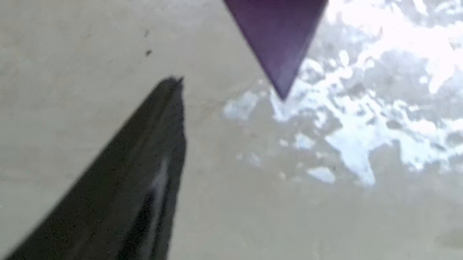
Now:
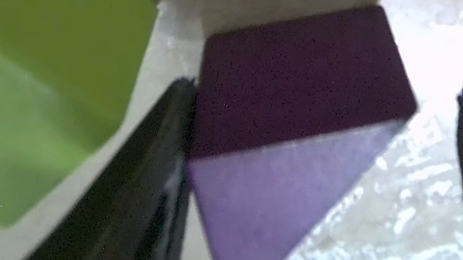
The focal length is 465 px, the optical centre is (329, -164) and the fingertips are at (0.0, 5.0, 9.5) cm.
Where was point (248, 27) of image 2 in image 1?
out of view
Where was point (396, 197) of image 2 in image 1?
[434, 50]
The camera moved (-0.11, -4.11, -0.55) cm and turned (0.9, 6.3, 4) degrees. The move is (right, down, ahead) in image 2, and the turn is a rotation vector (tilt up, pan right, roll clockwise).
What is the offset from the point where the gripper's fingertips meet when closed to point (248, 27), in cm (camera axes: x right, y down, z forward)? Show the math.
In image 1: out of view, so can't triangulate
Estimated depth ≈ 10.6 cm
Right of the camera ≈ -1.9 cm
Down from the camera ≈ 4.1 cm
Offset = (right, down, depth) − fingertips = (-1.9, 4.1, 10.6) − (0.0, 5.0, 9.5) = (-1.9, -0.9, 1.1) cm
Between the fingers? maybe
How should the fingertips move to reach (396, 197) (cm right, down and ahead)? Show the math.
In image 1: (434, 50)
Lens distortion: small
With the camera's turn undone = (434, 50) rotated by (-0.9, -6.3, -4) degrees = (397, 48)
Disparity in y = 48 − 197 = -149 px
Pixels from centre = 48 − (-164) = 212 px
Depth = (focal length × move down − pixels from centre × move ahead) ÷ disparity = (465 × (-4.11) − 212 × (-0.55)) ÷ (-149) = (-1911.15 − (-116.6)) ÷ (-149) = -1794.55 ÷ (-149) = 12.0 cm
Right of the camera ≈ 1.8 cm
Down from the camera ≈ 8.8 cm
Offset = (right, down, depth) − fingertips = (1.8, 8.8, 12.0) − (0.0, 5.0, 9.5) = (1.8, 3.8, 2.5) cm
Between the fingers? no
